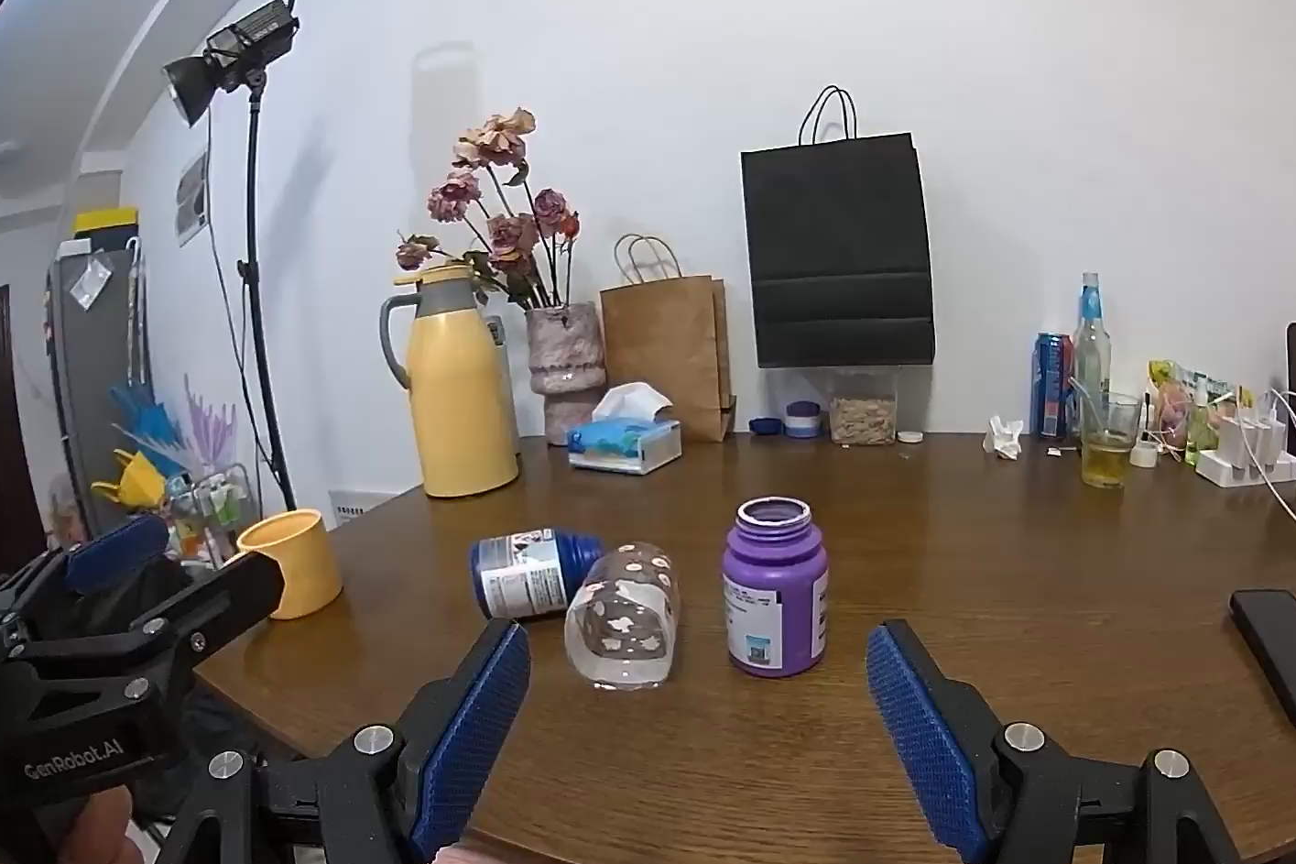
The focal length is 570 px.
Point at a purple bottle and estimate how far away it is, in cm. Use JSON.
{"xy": [776, 561], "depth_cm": 30.2}
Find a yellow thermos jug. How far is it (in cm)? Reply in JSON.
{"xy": [450, 378], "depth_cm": 66.6}
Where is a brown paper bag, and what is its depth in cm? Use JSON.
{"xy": [669, 324], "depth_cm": 87.0}
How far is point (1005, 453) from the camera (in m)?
0.677
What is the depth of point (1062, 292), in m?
0.710
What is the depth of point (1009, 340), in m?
0.765
